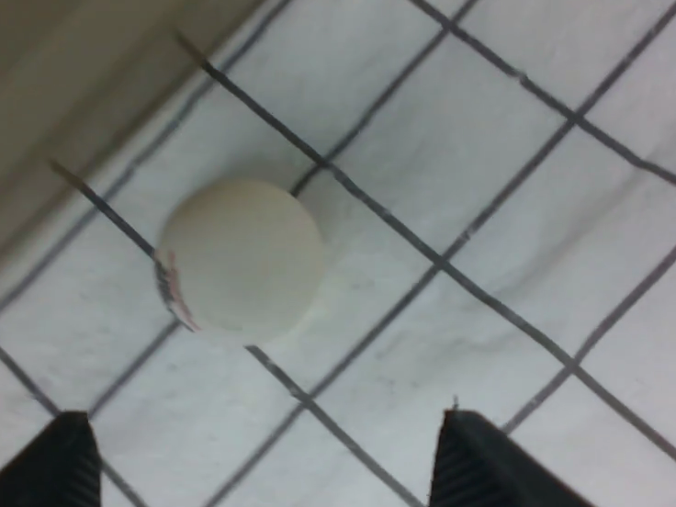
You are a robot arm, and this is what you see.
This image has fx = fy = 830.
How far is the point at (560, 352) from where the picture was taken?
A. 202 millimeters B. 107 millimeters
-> A.
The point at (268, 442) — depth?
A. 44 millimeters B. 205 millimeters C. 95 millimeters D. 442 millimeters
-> B.
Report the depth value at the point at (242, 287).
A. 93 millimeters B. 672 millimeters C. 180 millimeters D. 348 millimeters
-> C.
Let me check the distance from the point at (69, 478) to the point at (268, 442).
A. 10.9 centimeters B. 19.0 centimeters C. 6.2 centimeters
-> A.
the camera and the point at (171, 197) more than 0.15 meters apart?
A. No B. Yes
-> B.
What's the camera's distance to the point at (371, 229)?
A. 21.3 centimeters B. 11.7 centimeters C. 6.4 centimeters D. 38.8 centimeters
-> A.
